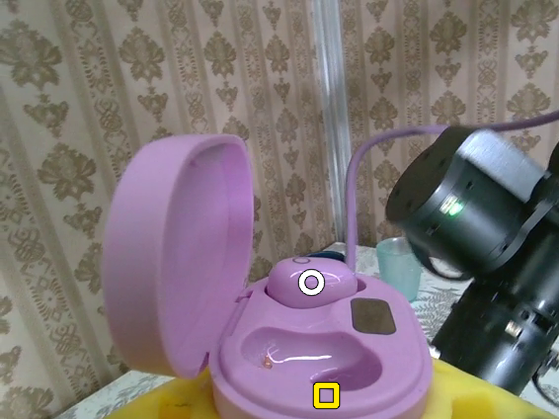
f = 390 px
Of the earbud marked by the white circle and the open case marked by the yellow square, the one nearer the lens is the open case.
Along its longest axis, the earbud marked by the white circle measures 21 millimeters.
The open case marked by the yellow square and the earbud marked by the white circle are 33 millimeters apart.
